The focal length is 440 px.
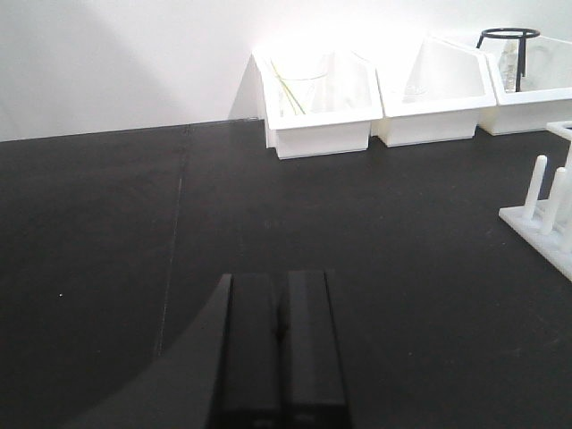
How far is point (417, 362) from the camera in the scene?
0.305 meters

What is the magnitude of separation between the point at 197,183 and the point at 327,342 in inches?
20.15

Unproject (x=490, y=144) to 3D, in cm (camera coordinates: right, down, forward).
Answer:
(30.4, -7.2, 62.7)

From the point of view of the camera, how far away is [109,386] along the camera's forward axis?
11.94 inches

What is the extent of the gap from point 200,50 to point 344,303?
0.722 meters

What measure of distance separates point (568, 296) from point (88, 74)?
0.734 meters

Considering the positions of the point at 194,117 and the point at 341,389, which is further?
the point at 194,117

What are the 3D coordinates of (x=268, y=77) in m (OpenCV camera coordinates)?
(-0.010, -0.163, 0.607)

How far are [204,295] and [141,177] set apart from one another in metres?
0.283

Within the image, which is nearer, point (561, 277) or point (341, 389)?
point (341, 389)

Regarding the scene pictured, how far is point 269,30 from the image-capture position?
751 millimetres

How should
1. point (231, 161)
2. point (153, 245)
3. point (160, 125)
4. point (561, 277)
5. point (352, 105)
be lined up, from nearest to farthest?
point (561, 277) → point (153, 245) → point (231, 161) → point (352, 105) → point (160, 125)

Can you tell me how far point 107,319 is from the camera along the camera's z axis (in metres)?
0.363

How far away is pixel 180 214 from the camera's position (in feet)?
1.676

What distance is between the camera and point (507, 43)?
0.673 metres

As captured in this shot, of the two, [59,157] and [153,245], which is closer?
[153,245]

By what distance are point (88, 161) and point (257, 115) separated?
30.2cm

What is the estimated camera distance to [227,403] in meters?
0.074

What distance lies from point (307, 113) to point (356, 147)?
96mm

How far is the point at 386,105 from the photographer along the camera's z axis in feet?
1.965

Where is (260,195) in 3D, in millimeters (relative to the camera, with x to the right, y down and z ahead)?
(-19, 0, 541)

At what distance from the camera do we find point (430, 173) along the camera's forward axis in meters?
0.558

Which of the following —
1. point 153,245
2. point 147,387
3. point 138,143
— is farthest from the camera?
point 138,143
